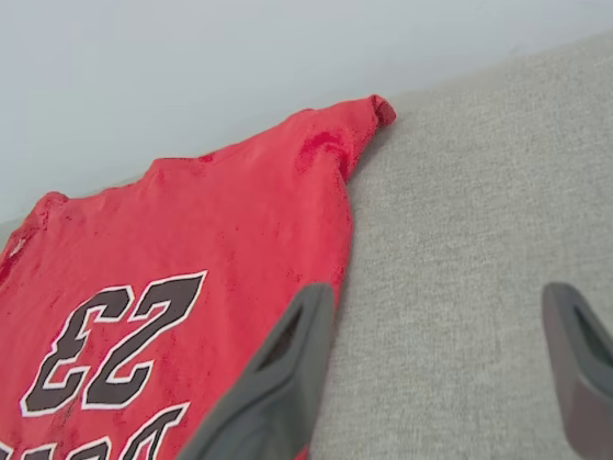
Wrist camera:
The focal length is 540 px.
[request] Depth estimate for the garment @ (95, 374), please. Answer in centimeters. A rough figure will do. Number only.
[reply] 30
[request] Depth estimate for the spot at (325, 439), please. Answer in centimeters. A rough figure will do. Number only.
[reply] 20
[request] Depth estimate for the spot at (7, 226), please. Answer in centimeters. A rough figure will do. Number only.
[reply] 58
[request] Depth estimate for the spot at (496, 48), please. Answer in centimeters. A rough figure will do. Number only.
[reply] 53
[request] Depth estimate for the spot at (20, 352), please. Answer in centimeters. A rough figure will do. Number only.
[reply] 36
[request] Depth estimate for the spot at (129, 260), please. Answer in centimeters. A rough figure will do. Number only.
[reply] 38
